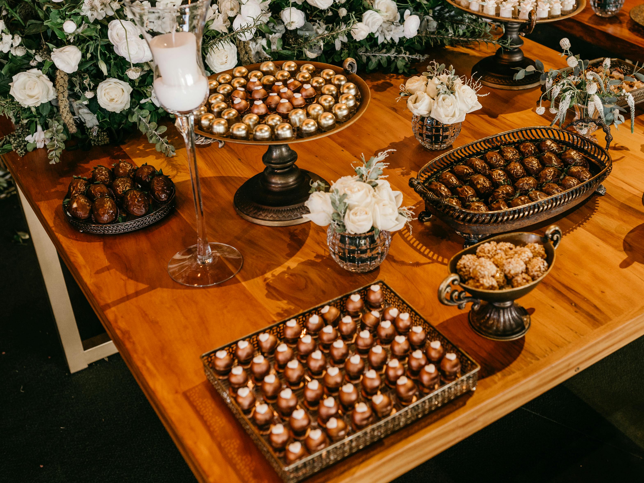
What's the brass footed bowl seen at (x=503, y=301)'s width? Report lengths in feet.
=> About 0.5 ft.
The round pedestal tray seen at (x=282, y=167) width? Report lengths in feet.
=> About 0.9 ft.
Guess the length of the ornate round plate seen at (x=319, y=135). Report lengths in feet.
=> About 0.9 ft.
Find the depth of the tall glass candle holder seen at (x=184, y=102). Report lengths in feet.
=> About 4.0 ft.
